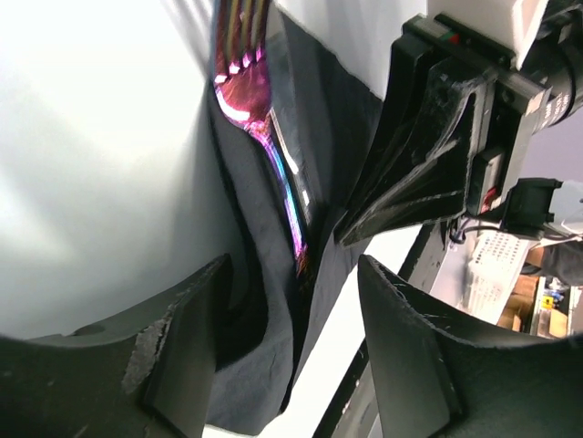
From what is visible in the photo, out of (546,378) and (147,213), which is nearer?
(546,378)

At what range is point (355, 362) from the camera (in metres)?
0.347

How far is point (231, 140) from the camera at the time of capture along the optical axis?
0.141 meters

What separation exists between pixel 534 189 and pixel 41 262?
0.584 metres

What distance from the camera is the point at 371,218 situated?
218mm

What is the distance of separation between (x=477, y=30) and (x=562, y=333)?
4445 mm

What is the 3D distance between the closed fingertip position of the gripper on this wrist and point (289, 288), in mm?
52

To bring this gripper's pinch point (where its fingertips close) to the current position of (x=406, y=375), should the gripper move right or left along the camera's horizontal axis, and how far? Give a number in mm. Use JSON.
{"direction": "right", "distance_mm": 29}

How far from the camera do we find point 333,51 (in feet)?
0.625

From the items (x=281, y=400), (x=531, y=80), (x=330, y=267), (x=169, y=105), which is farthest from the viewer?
(x=330, y=267)

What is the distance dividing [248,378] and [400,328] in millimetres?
105

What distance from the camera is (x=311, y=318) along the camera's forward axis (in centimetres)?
21.5

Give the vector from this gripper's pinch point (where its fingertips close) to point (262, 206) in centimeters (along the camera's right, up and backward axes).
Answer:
(-1.3, 2.5, -1.6)

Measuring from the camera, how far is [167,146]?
0.120 m

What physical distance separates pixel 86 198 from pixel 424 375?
0.326ft

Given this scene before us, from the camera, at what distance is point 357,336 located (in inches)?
12.97

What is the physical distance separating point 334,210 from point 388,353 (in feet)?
0.415

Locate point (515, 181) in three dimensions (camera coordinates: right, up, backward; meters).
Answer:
(0.127, 0.023, -0.202)

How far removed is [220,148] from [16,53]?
0.067 metres

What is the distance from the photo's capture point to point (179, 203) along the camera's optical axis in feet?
0.424

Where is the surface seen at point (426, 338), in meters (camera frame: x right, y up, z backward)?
(0.027, -0.024, -0.073)

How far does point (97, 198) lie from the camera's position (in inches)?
4.09

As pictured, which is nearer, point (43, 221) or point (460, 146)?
point (43, 221)

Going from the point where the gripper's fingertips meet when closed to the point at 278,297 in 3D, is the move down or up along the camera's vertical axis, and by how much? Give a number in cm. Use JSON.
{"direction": "down", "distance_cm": 2.1}

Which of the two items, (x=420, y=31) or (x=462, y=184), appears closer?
(x=420, y=31)

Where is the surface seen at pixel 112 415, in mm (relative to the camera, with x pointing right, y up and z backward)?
(-32, -34, -62)

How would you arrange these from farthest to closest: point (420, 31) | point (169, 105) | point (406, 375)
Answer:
point (420, 31)
point (169, 105)
point (406, 375)
